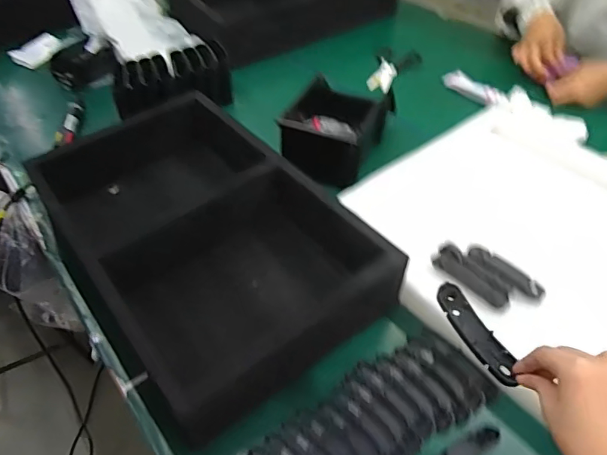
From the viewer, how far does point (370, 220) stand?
2.508ft

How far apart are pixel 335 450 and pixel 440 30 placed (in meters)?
1.20

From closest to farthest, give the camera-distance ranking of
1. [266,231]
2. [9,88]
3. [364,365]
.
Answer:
[364,365]
[266,231]
[9,88]

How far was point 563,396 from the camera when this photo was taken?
1.249 ft

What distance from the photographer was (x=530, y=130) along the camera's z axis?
0.99 m

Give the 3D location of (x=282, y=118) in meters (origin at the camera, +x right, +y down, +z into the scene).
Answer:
(-0.043, -0.199, 0.876)

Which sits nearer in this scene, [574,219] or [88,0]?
[574,219]

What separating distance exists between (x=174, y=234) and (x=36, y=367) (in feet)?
3.85

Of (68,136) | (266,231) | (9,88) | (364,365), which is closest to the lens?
(364,365)

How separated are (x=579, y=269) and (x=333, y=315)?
1.329 ft

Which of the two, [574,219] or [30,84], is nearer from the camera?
[574,219]

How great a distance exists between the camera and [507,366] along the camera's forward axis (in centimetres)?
47.8

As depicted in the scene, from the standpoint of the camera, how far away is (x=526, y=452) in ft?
1.93

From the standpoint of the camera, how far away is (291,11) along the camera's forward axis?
1.29m

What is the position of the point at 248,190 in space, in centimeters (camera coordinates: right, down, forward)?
(-10.0, -6.2, 80.5)

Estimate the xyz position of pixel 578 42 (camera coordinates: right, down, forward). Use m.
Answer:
(0.676, -0.456, 1.272)

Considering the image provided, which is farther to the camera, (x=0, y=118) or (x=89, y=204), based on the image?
(x=0, y=118)

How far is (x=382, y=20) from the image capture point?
1.40 meters

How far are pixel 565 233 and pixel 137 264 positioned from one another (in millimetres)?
693

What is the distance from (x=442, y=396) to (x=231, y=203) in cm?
44.2

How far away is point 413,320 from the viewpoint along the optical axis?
0.69 metres

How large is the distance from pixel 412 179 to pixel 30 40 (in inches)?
49.32

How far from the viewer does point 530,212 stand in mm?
850
